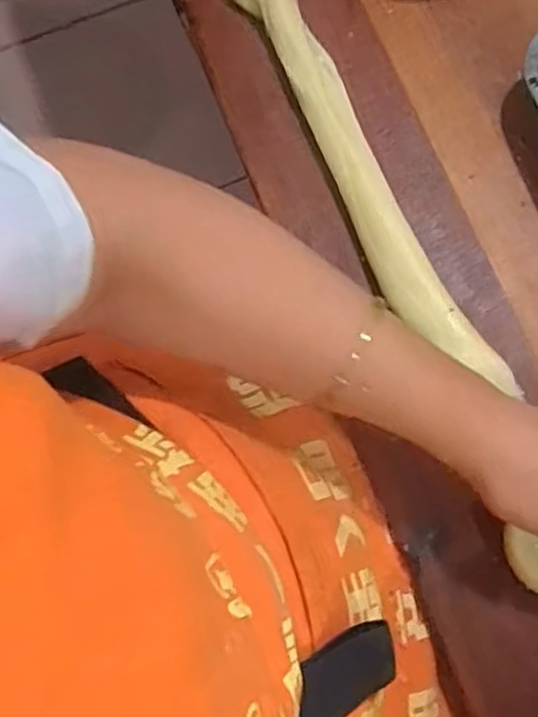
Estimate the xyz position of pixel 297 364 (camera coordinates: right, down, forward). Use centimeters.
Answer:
(1.6, 0.2, 33.4)

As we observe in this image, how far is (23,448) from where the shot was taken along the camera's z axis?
0.678 ft

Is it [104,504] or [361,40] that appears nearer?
[104,504]

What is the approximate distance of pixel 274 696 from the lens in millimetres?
256

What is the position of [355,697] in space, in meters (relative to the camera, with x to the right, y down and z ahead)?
(0.043, 0.158, 0.334)

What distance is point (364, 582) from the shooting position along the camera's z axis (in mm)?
382

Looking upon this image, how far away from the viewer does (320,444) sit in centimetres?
42.2

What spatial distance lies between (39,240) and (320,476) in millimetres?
208

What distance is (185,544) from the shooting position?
0.252 meters

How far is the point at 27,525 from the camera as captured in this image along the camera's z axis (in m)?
0.190

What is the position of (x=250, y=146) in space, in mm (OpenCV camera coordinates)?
(-8, -141, 462)

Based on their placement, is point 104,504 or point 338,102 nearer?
point 104,504

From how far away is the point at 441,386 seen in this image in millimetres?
330

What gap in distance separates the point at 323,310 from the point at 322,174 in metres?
0.150

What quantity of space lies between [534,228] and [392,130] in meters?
0.120

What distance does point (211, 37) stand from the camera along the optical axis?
49.6 cm

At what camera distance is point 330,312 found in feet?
1.085

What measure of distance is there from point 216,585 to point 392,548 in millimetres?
182

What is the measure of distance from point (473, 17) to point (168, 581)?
442mm

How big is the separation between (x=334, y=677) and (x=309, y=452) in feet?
0.418
